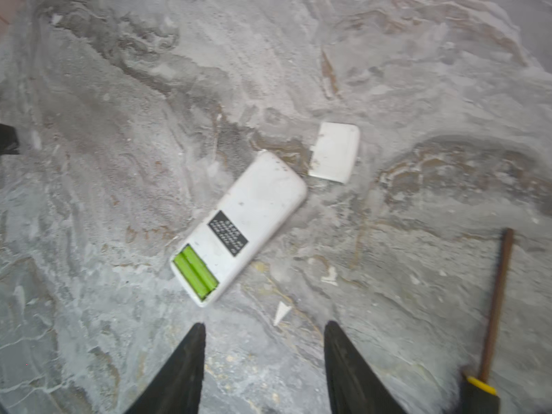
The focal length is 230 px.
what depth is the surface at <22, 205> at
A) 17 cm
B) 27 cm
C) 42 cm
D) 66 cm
B)
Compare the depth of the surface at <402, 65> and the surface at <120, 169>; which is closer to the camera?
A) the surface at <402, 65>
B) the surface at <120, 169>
A)
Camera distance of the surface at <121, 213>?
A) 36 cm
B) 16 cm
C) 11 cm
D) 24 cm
D)
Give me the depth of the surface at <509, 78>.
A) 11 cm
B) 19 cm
B)
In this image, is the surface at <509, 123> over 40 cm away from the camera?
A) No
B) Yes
A)
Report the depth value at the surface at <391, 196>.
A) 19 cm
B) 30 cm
A)
